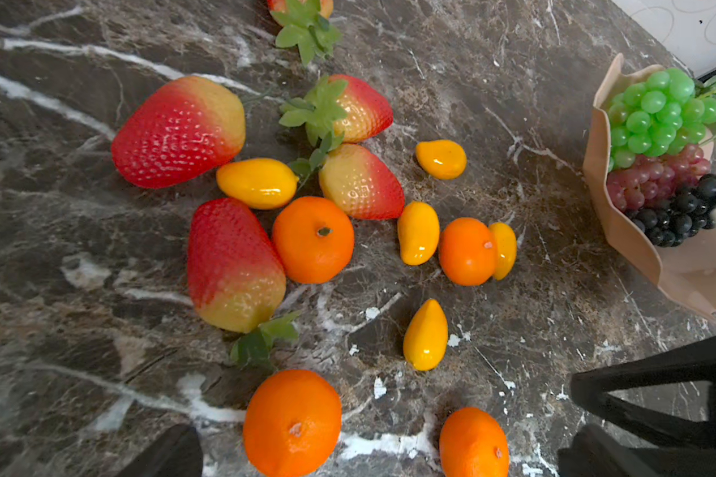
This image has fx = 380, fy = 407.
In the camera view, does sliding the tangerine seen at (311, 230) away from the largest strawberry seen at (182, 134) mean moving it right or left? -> right
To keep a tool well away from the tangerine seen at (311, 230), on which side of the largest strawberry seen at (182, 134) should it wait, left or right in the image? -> left
